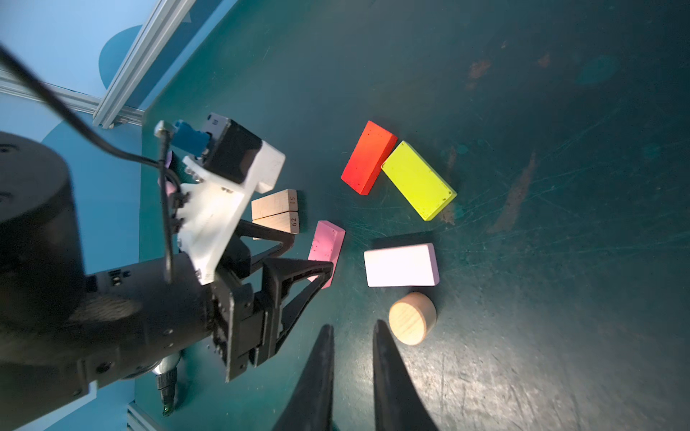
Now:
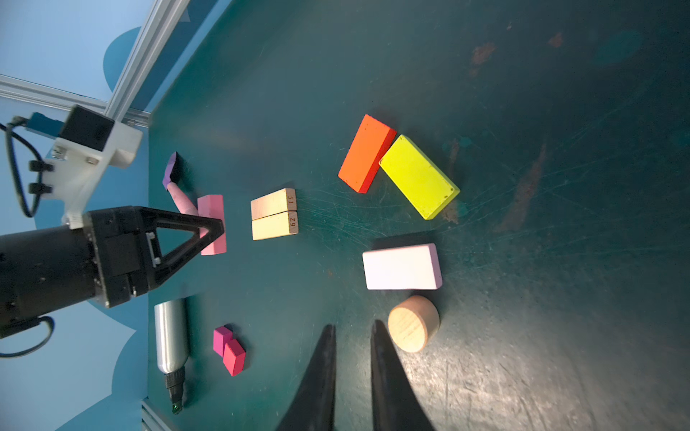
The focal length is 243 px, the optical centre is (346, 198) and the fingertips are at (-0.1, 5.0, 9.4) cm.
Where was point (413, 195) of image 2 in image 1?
[413, 198]
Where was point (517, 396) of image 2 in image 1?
[507, 384]
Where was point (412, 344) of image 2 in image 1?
[411, 337]
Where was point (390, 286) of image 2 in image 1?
[389, 283]
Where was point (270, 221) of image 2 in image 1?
[271, 221]
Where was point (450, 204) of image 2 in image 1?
[447, 206]
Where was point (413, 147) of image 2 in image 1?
[413, 153]
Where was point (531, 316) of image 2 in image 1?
[521, 309]
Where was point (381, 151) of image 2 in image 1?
[383, 155]
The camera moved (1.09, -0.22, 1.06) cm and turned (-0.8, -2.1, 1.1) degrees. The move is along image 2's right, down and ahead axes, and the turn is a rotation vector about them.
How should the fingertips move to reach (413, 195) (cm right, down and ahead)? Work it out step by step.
Match in image 1: (413, 198)
Lens distortion: small
Without the rotation = (413, 198) rotated by (0.8, 2.1, -1.1) degrees = (423, 193)
Shift in x = 423 − 413 = 10 px
Pixels from centre = 423 − 346 = 77 px
Depth = (focal length × move right − pixels from centre × move ahead) / shift = (243 × 1.09 − 77 × 1.06) / 10 = (264.87 − 81.62) / 10 = 183.25 / 10 = 18.3 cm
Right of the camera = (x − centre x) × depth / focal length = (413 − 346) × 18.3 / 243 = 5.0 cm
Down from the camera = (y − centre y) × depth / focal length = (195 − 198) × 18.3 / 243 = -0.2 cm
From the fingertips = (right, down, depth) − fingertips = (5.0, -0.2, 18.3) − (-0.1, 5.0, 9.4) = (5.1, -5.2, 8.9) cm
If I closed now, would that point be between the fingertips? no
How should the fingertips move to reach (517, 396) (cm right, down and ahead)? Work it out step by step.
Match in image 1: (507, 384)
Lens distortion: small
Without the rotation = (507, 384) rotated by (0.8, 2.1, -1.1) degrees = (522, 380)
Shift in y = 380 − 396 = -16 px
Pixels from centre = 380 − 198 = 182 px
Depth = (focal length × move down − pixels from centre × move ahead) / shift = (243 × (-0.22) − 182 × 1.06) / (-16) = (-53.46 − 192.92) / (-16) = -246.38 / (-16) = 15.4 cm
Right of the camera ≈ 10.8 cm
Down from the camera ≈ 11.9 cm
From the fingertips = (right, down, depth) − fingertips = (10.8, 11.9, 15.4) − (-0.1, 5.0, 9.4) = (10.9, 6.9, 6.0) cm
If I closed now, would that point be between the fingertips? no
